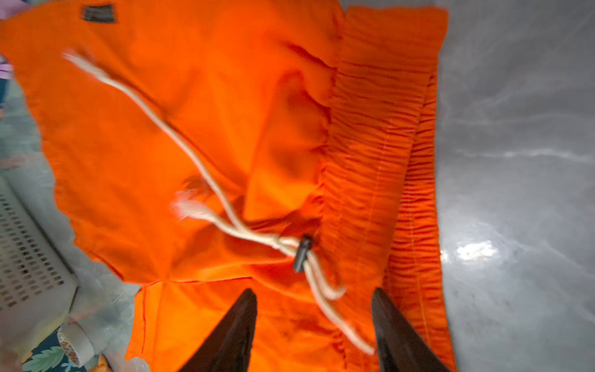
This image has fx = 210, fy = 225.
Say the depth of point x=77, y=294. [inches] about 16.8 in
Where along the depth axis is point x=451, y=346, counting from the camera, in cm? about 14.3 cm
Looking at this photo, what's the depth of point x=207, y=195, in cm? about 18.9 cm
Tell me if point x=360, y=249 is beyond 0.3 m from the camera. no
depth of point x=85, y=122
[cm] about 24.5 cm
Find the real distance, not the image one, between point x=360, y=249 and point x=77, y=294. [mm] about 616 mm
